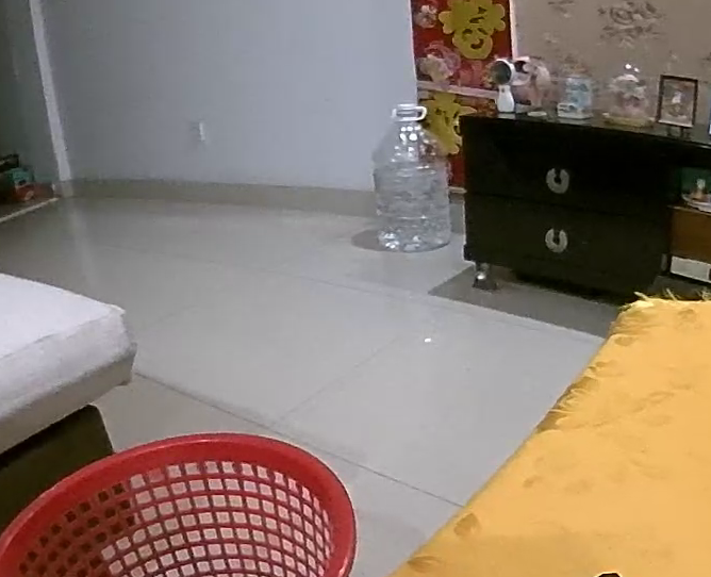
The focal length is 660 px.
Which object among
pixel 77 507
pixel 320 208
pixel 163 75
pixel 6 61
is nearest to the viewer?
pixel 77 507

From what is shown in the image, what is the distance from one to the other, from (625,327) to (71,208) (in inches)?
127.45

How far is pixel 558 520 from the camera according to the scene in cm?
31.9

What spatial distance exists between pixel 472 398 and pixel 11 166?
3.809 meters

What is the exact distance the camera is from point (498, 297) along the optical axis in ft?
5.205

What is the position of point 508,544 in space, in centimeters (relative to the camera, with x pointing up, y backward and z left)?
(-12.6, -30.5, -7.9)

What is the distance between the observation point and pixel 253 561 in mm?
406

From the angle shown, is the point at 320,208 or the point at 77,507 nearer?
the point at 77,507

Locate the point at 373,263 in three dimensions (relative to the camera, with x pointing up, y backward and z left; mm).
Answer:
(73, -1888, -50)

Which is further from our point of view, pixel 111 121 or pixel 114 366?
pixel 111 121

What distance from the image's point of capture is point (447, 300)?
1603 millimetres

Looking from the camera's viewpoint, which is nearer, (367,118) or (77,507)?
(77,507)

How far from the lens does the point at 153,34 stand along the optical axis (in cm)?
274.6

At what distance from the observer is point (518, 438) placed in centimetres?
105.3

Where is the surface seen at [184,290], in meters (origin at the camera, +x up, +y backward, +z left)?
(0.003, -1.863, 0.493)

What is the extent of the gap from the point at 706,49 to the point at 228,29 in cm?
176.4

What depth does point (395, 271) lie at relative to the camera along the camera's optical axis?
1.810m

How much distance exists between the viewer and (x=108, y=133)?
322.0 centimetres

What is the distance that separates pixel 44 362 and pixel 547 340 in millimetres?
1081

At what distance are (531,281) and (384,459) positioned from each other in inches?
31.91

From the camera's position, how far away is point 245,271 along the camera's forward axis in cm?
193.5

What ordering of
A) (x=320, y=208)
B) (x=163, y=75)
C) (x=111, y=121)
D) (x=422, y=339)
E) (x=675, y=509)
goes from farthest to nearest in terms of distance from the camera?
1. (x=111, y=121)
2. (x=163, y=75)
3. (x=320, y=208)
4. (x=422, y=339)
5. (x=675, y=509)

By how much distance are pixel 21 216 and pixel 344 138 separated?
2071mm
